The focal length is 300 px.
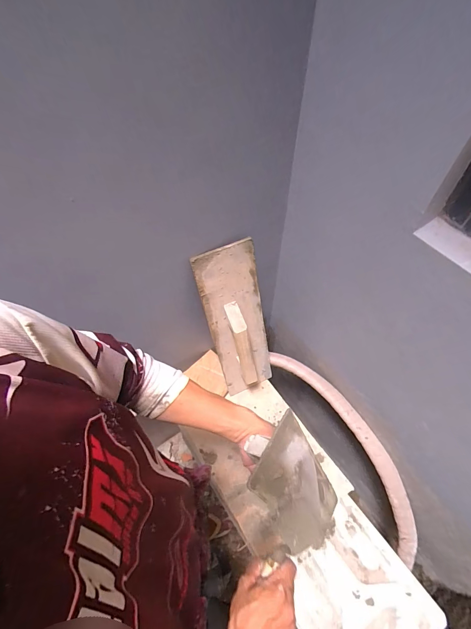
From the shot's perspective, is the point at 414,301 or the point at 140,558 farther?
the point at 414,301

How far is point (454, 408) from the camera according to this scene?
26.88 inches

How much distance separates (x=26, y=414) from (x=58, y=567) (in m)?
0.102

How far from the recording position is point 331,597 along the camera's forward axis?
2.325 feet

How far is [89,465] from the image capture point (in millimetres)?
238

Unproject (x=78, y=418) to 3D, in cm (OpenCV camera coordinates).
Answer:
(-13.2, 8.8, 25.3)

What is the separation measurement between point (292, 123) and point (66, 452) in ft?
1.867

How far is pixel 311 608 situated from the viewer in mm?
708

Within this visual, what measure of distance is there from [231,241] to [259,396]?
52.1 centimetres

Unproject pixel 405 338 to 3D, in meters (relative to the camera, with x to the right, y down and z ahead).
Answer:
(0.412, 0.059, 0.723)

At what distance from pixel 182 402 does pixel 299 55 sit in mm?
494

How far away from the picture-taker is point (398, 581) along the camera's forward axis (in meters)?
0.715

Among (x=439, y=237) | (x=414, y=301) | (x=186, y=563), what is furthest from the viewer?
(x=414, y=301)

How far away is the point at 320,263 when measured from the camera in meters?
0.760

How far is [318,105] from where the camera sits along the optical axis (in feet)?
1.559

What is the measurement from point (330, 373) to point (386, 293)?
1.084 feet

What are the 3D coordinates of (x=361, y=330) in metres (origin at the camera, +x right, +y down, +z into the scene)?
(0.335, 0.042, 0.794)

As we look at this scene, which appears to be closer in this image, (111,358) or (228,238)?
(111,358)

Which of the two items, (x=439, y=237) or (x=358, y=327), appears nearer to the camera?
(x=439, y=237)

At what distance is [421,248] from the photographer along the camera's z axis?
22.98 inches

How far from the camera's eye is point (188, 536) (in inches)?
15.38

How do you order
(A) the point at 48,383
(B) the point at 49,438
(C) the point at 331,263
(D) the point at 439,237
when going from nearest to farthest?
(B) the point at 49,438
(A) the point at 48,383
(D) the point at 439,237
(C) the point at 331,263

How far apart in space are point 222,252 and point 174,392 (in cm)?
32.4
